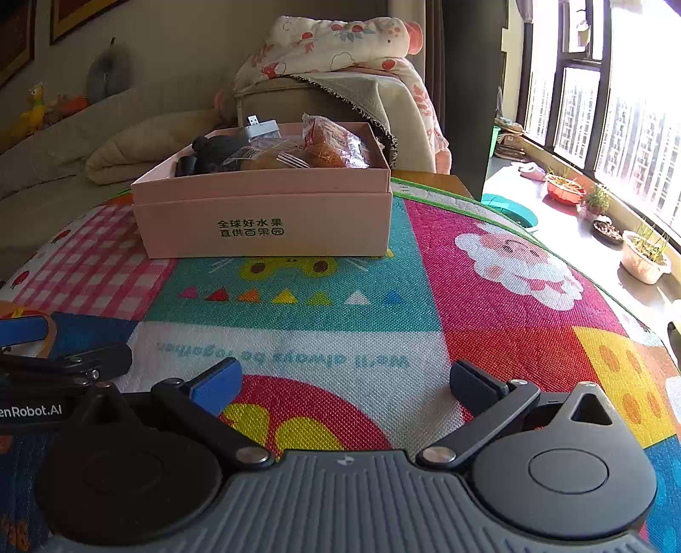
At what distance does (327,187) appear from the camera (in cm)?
20.2

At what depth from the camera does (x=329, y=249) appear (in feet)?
0.76

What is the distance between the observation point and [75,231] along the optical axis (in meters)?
0.28

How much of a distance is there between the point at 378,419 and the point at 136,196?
8.94 inches

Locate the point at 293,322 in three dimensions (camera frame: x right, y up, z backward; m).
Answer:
(-0.030, -0.021, -0.182)

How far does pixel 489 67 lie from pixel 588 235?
1273 millimetres

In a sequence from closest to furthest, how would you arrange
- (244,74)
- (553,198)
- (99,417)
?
(99,417) < (244,74) < (553,198)

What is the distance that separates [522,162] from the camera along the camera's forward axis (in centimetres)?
251.6

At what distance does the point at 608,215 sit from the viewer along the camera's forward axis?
156.3cm

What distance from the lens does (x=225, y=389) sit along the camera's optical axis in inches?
4.39

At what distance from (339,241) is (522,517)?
0.21m

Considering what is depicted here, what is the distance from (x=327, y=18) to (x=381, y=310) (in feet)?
4.02

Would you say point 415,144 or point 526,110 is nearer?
point 415,144

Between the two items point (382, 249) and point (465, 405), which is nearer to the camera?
point (465, 405)

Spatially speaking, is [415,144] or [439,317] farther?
[415,144]

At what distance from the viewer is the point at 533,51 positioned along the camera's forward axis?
222.2cm

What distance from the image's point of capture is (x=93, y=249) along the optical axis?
250 millimetres

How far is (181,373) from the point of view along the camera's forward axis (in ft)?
0.49

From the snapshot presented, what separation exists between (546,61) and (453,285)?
349.6 centimetres

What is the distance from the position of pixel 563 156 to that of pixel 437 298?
10.049ft

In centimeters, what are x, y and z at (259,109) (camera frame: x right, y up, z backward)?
(-12.3, 25.3, -39.1)

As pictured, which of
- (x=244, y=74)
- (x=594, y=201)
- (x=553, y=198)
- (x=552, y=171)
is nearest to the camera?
(x=244, y=74)

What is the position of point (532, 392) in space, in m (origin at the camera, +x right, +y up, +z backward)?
(0.055, -0.031, -0.078)
